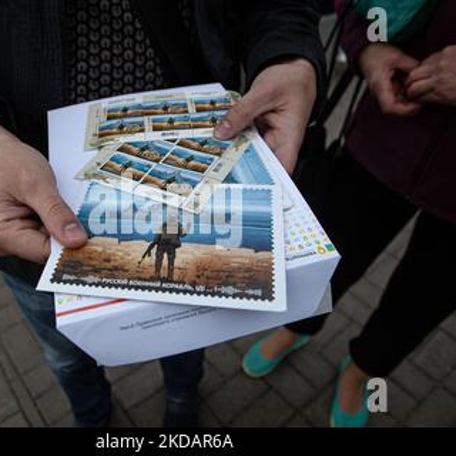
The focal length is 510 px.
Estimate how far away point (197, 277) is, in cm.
36.1
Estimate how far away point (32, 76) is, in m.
0.436
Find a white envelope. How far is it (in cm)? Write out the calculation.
Pixel: (177, 321)
Edge pixels: (66, 201), (328, 309)
Size in the image = √((328 − 66)² + (309 − 201)²) = 283 px
True size ≈ 20.5 cm
Depth = focal length × true size ÷ size in the image = 510 × 20.5 ÷ 283 = 36.9 cm
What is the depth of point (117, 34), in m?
0.446
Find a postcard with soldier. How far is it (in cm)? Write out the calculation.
Pixel: (178, 251)
Edge pixels: (50, 257), (281, 248)
Size in the image = √((281 − 50)² + (257 − 248)²) = 231 px
True size ≈ 16.7 cm
Depth = focal length × true size ÷ size in the image = 510 × 16.7 ÷ 231 = 36.9 cm
